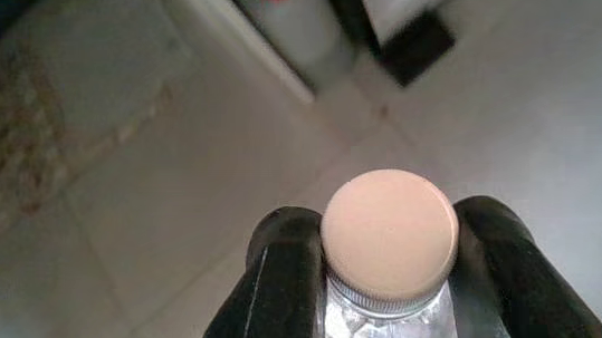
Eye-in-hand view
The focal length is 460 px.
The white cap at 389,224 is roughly 1 in across.
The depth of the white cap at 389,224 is 3 in.
